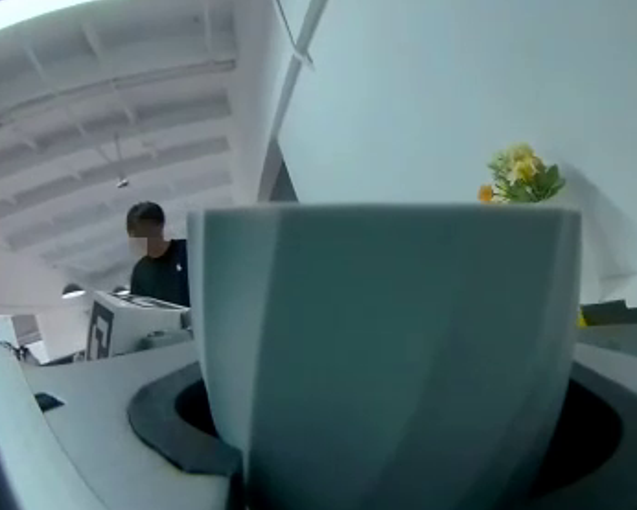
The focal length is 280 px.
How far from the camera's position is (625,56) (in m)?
0.199

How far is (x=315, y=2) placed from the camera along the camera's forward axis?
0.928m

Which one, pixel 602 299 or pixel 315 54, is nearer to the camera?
pixel 602 299

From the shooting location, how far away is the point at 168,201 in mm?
5690

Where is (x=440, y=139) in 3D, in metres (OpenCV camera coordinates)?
(0.344, -0.327, 0.691)

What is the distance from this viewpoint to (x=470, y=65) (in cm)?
49.5

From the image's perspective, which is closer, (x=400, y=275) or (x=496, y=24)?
(x=400, y=275)

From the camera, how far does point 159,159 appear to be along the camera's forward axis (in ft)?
14.690

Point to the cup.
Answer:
(389,394)

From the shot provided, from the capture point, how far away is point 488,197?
436 mm

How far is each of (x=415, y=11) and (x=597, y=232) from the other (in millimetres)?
760

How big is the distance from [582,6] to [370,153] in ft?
2.868

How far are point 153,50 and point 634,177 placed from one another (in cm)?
339.5

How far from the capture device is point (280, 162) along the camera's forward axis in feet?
9.140

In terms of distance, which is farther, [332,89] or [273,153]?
[273,153]

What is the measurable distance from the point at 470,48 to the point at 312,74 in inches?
39.47

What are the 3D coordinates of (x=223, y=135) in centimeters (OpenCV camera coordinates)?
(-170.2, -195.9, 453.3)

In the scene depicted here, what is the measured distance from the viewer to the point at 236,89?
281.3cm
